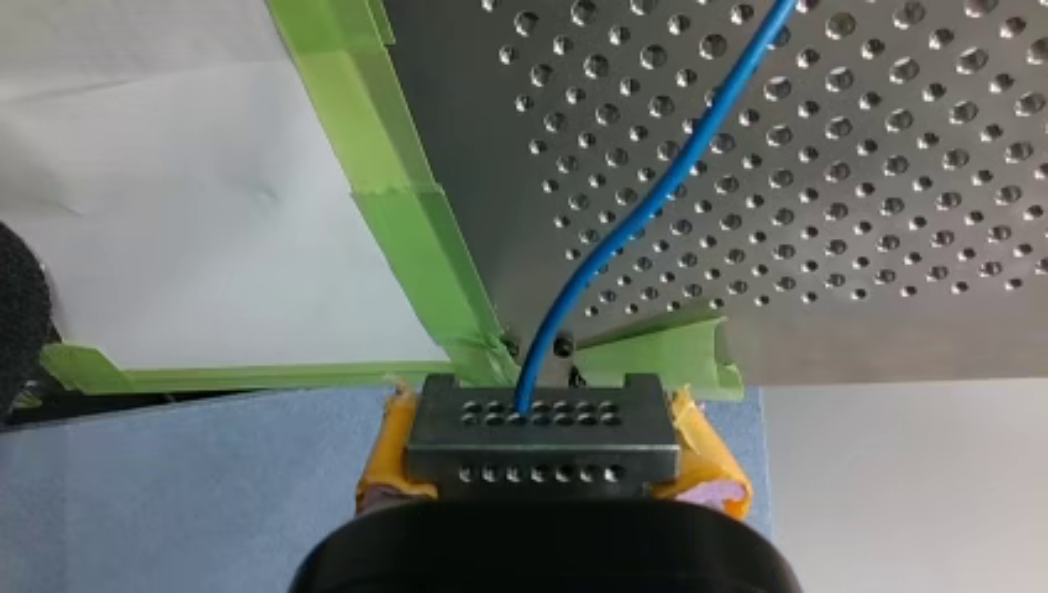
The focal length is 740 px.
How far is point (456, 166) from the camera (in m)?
0.314
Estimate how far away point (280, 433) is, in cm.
50.4
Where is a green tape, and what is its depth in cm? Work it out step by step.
Position in the image: (676, 352)
Edge pixels: (574, 359), (715, 359)
Span in pixels = 715 − 574 = 141 px
True span ≈ 7.4 cm
Distance = focal length × true span / span in pixels = 740 × 7.4 / 141 = 38.8 cm
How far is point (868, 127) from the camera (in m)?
0.270
